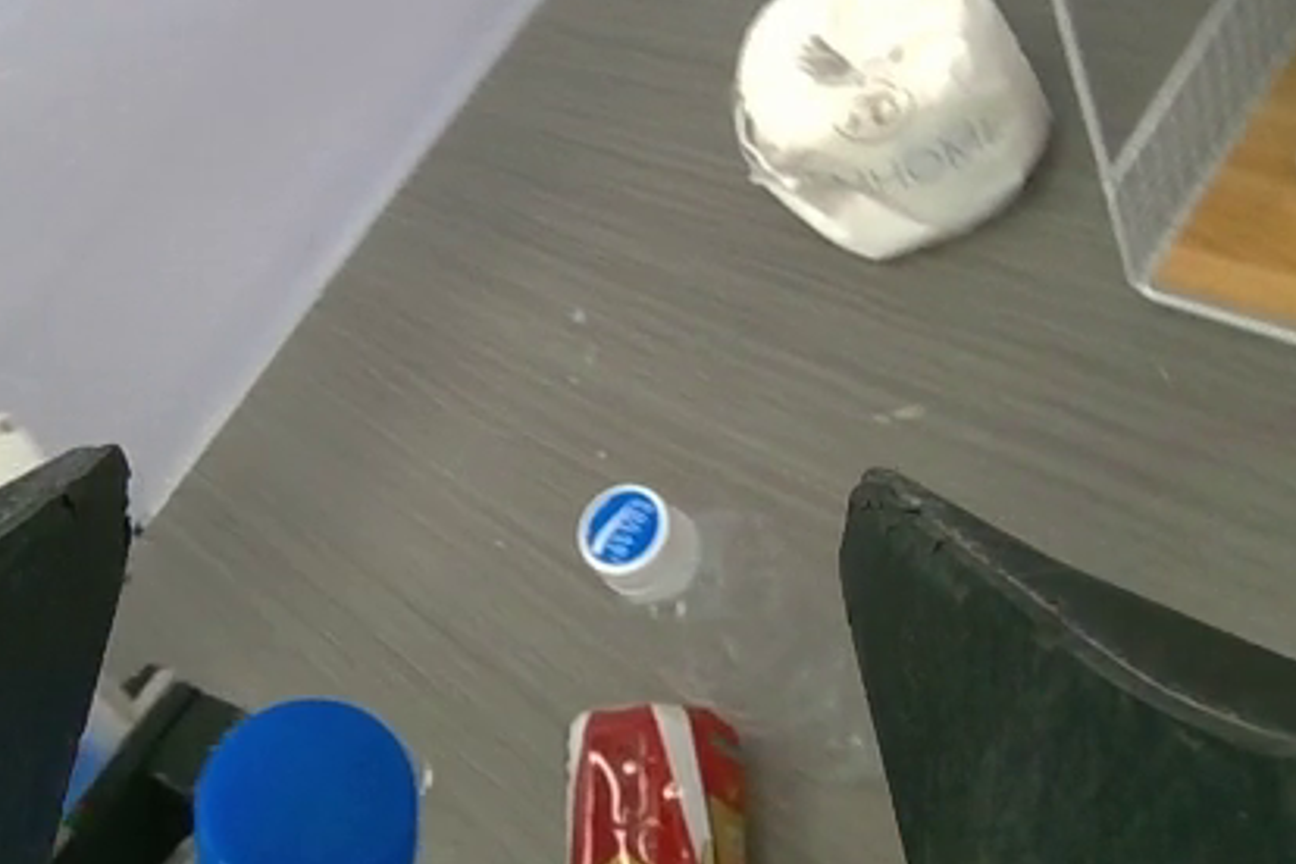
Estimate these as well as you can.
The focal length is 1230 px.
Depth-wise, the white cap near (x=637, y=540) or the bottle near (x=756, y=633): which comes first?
The white cap is closer to the camera.
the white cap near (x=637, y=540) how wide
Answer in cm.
About 3.7 centimetres.
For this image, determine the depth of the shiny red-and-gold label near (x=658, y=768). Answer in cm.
48.1 centimetres or so.
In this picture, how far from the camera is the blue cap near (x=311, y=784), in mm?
About 158 millimetres.
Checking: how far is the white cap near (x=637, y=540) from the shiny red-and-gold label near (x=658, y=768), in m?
About 0.164 metres apart.
